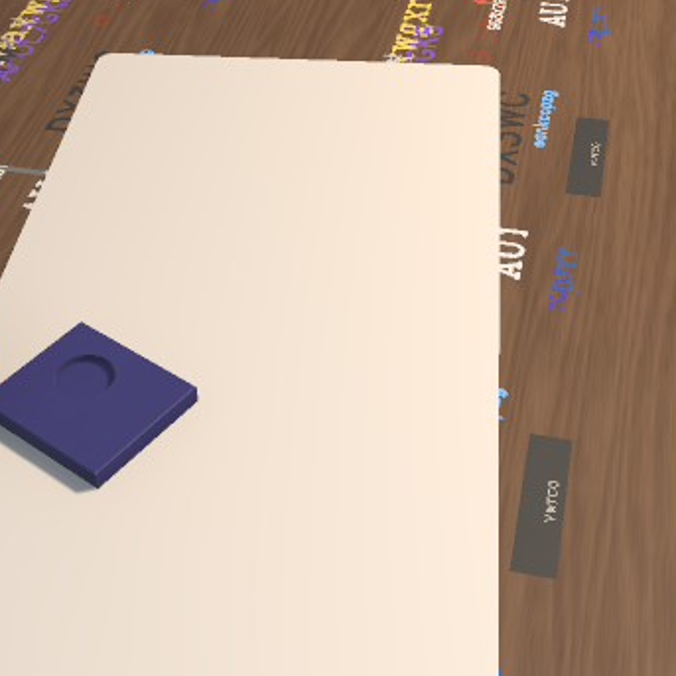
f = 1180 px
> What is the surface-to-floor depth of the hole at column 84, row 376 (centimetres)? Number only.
0.3
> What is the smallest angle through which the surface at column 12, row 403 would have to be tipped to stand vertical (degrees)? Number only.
90
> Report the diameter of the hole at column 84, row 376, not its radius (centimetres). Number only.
2.3
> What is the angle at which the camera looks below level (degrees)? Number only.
43
